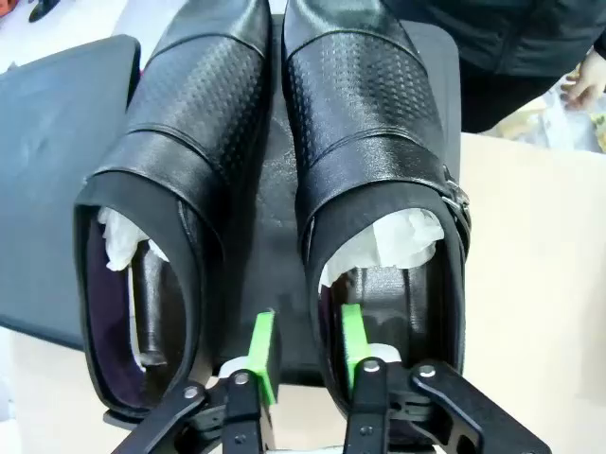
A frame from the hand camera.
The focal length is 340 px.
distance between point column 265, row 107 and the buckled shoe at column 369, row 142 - 9.1 cm.
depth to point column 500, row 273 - 28.4 cm.
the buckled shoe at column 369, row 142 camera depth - 13.3 cm.
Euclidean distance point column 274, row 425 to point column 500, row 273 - 25.0 cm.
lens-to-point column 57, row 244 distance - 22.5 cm.
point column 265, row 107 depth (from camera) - 19.8 cm.
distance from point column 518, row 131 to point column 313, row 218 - 146.9 cm.
